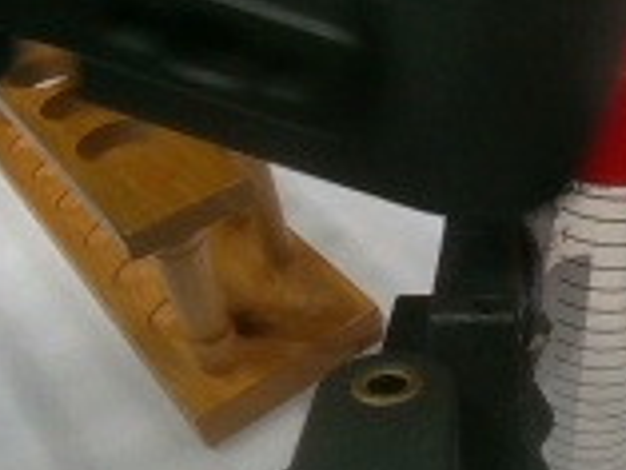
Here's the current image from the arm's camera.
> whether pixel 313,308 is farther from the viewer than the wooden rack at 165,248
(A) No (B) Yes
(B)
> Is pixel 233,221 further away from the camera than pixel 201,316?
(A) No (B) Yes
(B)
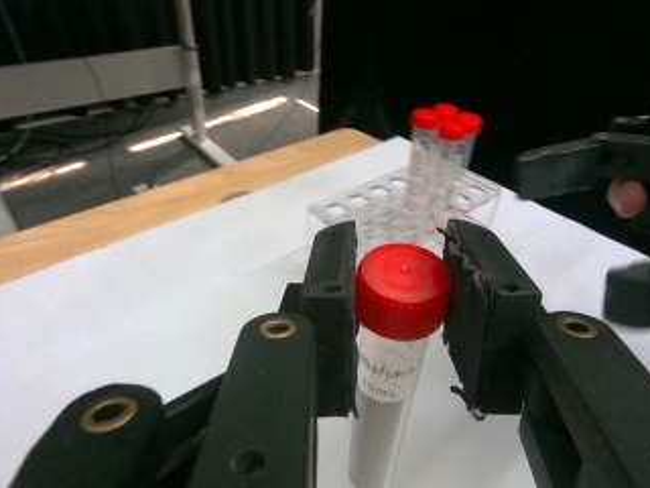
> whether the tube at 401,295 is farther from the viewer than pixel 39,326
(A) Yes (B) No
(B)
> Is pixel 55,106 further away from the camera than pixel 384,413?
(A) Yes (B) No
(A)
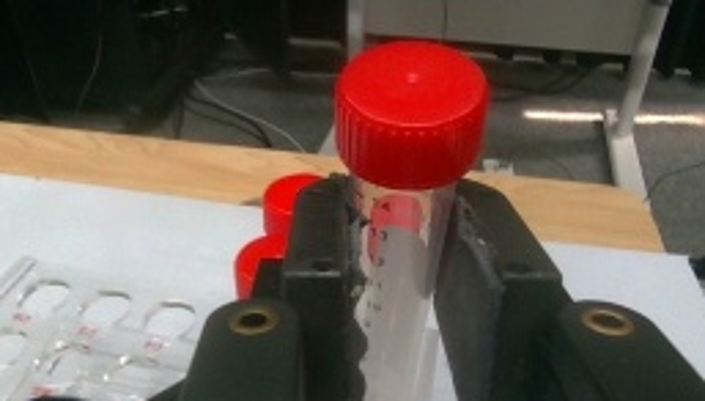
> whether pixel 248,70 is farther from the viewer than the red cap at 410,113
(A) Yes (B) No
(A)
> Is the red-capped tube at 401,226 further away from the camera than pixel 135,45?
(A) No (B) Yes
(A)
